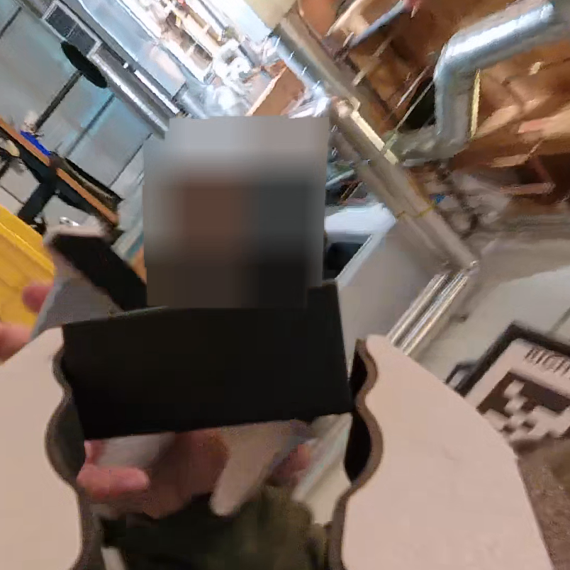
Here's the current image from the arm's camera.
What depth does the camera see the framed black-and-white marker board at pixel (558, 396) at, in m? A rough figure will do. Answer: 0.84
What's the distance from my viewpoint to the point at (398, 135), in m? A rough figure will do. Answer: 4.18
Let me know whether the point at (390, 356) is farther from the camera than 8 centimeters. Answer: Yes
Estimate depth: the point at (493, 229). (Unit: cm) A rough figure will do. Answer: 479
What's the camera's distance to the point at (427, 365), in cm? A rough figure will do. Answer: 417
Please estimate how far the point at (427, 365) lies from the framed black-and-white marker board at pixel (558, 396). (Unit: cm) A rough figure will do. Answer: 342
